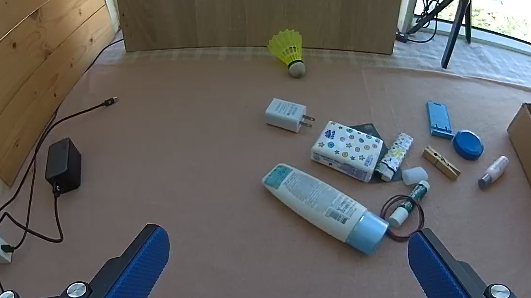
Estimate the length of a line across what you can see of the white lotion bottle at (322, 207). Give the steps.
Real size: about 4.7 cm
Edges: (312, 225), (334, 188)
Size in pixels = sqrt((334 - 312)^2 + (225 - 188)^2) = 43 px
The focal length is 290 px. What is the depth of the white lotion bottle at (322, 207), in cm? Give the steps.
Depth = focal length * real size / size in pixels = 290 * 4.7 / 43 = 31.7 cm
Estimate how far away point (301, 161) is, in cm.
38.1
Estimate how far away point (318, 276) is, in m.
0.280
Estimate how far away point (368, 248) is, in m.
0.282
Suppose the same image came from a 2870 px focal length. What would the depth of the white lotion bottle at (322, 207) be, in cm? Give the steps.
Depth = focal length * real size / size in pixels = 2870 * 4.7 / 43 = 313.7 cm
